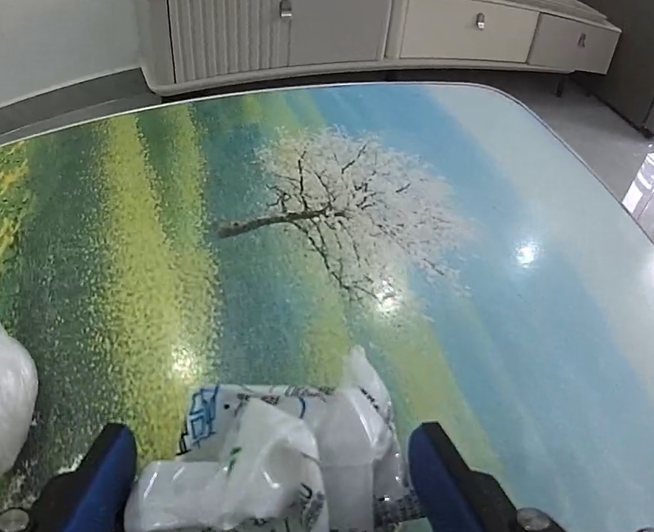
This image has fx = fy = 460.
- Looking at this photo, what's the depth of the point at (581,450)? A rough figure will do.
- 142 mm
- Give me the range from the camera to the point at (587,191). A rough figure will do.
- 258 mm
- distance camera the point at (66,28)
A rough figure will do.
- 977 mm
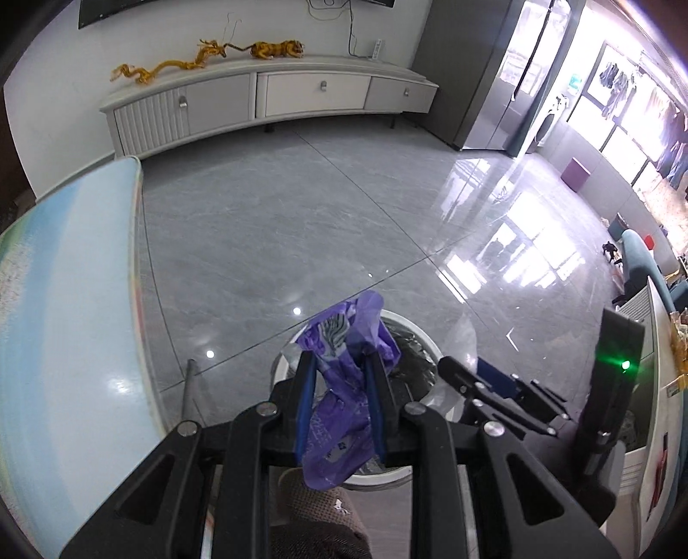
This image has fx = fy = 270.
- Looking at this photo, what's the depth of the point at (367,184)? A rough figure will do.
- 1010 mm
- Give me the range from the camera to the point at (179,393). A rough figure will do.
- 480 mm
- distance camera the point at (452,81)
A rough figure will do.
- 1164 mm
